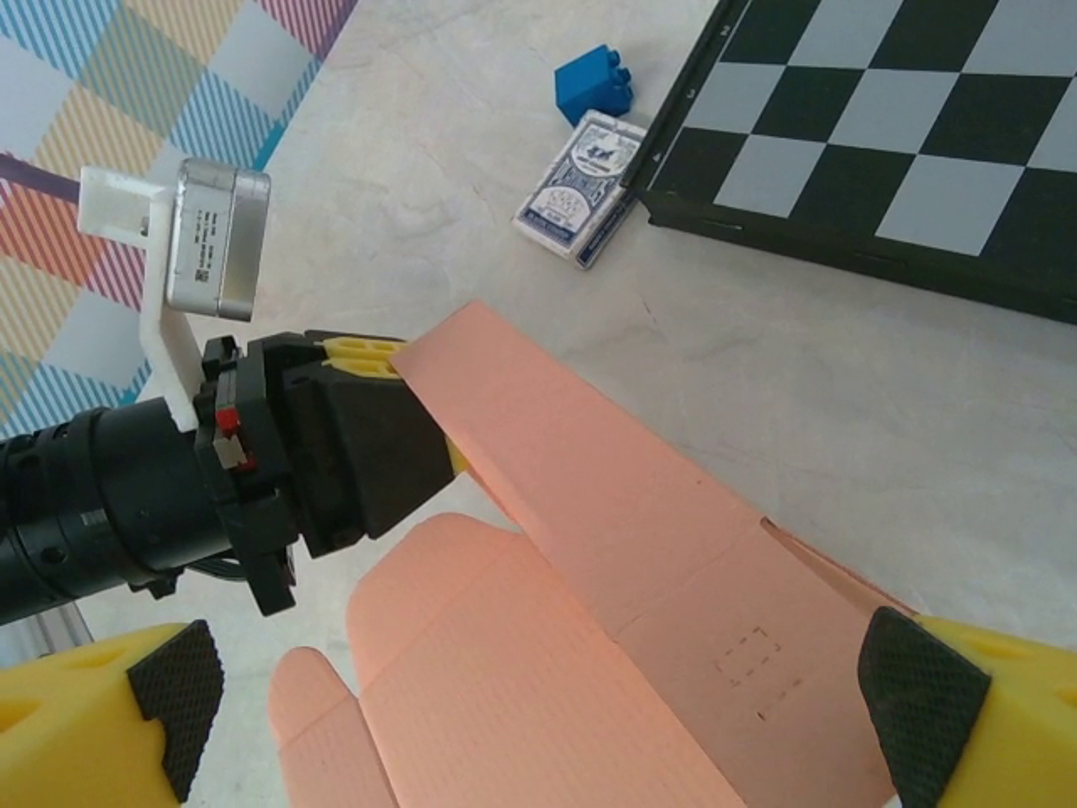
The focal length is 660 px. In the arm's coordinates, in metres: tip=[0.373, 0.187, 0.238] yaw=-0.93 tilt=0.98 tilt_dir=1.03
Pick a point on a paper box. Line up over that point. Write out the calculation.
Paper box: at (641, 507)
Going straight down, the gripper lands at: (663, 666)
Offset right in the picture: about -0.006 m
Offset up in the picture: about 0.036 m
Picture right, in the arm's axes = (cos(yaw), sin(yaw)) = (cos(-0.93), sin(-0.93)) = (0.598, -0.802)
Picture up, in the arm's axes = (-sin(yaw), cos(yaw)) = (0.802, 0.598)
Move = offset right * picture right + offset up * picture up = -0.006 * (0.598, -0.802) + 0.036 * (0.802, 0.598) = (0.025, 0.026) m
Target = tip + move = (0.373, 0.187) + (0.025, 0.026) = (0.398, 0.213) m
Length of the move = sqrt(0.025^2 + 0.026^2) = 0.036 m
Lined up already (within 0.02 m)? 0.036 >= 0.02, so no
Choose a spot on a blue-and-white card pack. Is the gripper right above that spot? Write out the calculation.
Blue-and-white card pack: at (583, 211)
Going straight down, the gripper lands at: (663, 666)
Offset right in the picture: about -0.084 m
Offset up in the picture: about 0.265 m
Picture right, in the arm's axes = (cos(yaw), sin(yaw)) = (cos(-0.93), sin(-0.93)) = (0.598, -0.802)
Picture up, in the arm's axes = (-sin(yaw), cos(yaw)) = (0.802, 0.598)
Move = offset right * picture right + offset up * picture up = -0.084 * (0.598, -0.802) + 0.265 * (0.802, 0.598) = (0.162, 0.226) m
Target = tip + move = (0.373, 0.187) + (0.162, 0.226) = (0.535, 0.413) m
Length of the move = sqrt(0.162^2 + 0.226^2) = 0.278 m
Lined up (within 0.02 m)? 0.278 >= 0.02, so no
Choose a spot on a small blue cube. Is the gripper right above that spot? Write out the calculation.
Small blue cube: at (589, 79)
Going straight down, the gripper lands at: (663, 666)
Offset right in the picture: about -0.068 m
Offset up in the picture: about 0.351 m
Picture right, in the arm's axes = (cos(yaw), sin(yaw)) = (cos(-0.93), sin(-0.93)) = (0.598, -0.802)
Picture up, in the arm's axes = (-sin(yaw), cos(yaw)) = (0.802, 0.598)
Move = offset right * picture right + offset up * picture up = -0.068 * (0.598, -0.802) + 0.351 * (0.802, 0.598) = (0.241, 0.264) m
Target = tip + move = (0.373, 0.187) + (0.241, 0.264) = (0.614, 0.451) m
Length of the move = sqrt(0.241^2 + 0.264^2) = 0.357 m
Lined up (within 0.02 m)? 0.357 >= 0.02, so no
